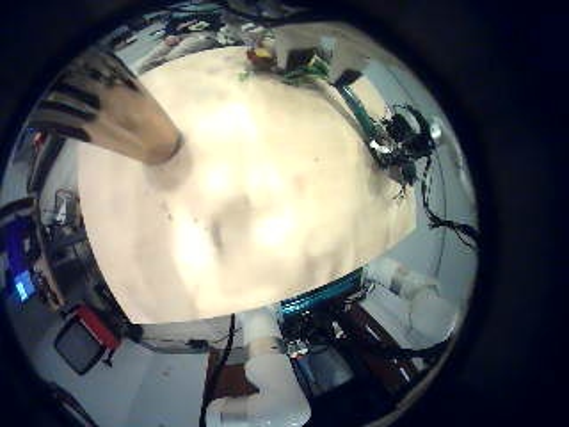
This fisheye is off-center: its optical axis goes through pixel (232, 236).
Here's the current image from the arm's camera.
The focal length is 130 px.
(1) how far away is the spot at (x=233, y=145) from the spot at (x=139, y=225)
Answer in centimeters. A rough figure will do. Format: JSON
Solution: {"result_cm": 26}
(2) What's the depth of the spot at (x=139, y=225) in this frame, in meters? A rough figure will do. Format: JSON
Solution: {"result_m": 0.26}
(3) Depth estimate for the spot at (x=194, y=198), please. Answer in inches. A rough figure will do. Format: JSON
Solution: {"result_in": 10}
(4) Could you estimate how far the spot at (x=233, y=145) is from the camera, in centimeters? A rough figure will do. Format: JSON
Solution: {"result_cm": 23}
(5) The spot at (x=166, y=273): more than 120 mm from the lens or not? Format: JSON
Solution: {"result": true}
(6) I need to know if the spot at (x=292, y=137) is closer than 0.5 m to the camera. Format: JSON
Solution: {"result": true}
